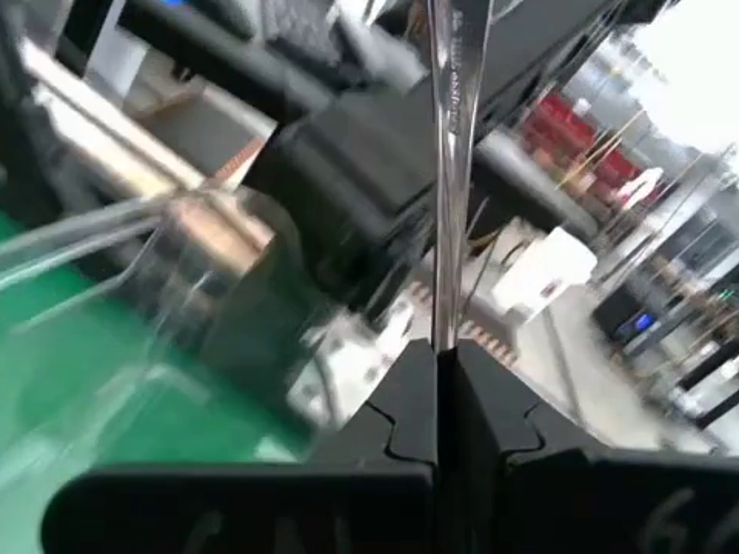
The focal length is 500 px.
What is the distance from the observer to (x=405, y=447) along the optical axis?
2.46 inches

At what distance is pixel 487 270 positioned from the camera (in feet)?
12.12

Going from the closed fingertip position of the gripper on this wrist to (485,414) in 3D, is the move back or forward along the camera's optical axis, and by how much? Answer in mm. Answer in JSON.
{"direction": "back", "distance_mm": 38}

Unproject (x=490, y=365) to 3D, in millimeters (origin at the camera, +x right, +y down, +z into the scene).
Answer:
(22, 16, 90)

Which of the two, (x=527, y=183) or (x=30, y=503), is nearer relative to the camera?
(x=30, y=503)

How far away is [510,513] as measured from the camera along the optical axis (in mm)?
62

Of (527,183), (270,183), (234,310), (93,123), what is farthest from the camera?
(527,183)

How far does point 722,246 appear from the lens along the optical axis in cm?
404.6

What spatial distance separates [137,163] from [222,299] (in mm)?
157

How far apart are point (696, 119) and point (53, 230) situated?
4.92 m

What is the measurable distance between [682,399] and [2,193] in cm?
458.3

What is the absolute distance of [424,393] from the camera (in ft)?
0.26

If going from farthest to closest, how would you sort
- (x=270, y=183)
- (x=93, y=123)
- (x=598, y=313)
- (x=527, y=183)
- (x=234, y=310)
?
(x=598, y=313), (x=527, y=183), (x=93, y=123), (x=234, y=310), (x=270, y=183)

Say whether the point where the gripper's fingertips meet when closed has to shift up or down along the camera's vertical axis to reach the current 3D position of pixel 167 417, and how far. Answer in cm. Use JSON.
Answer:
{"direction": "down", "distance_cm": 5.0}

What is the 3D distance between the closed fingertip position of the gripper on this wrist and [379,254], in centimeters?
12.4

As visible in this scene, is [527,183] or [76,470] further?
[527,183]

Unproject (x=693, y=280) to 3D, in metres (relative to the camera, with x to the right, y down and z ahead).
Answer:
(2.758, 0.034, 4.128)

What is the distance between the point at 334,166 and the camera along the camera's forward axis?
0.23 m

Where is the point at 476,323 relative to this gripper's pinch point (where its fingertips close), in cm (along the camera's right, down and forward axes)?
(61.3, 25.5, 277.2)

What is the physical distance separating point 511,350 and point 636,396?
60.63 inches

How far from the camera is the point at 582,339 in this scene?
399.9 cm

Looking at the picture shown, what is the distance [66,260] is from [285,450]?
16.0 cm

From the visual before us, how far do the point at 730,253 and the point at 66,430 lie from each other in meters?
4.93

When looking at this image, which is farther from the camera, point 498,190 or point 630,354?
point 630,354

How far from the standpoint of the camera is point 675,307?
4.14 metres

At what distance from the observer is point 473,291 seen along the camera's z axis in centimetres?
324.3

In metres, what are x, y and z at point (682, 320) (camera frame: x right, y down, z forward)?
(2.625, 0.369, 4.065)
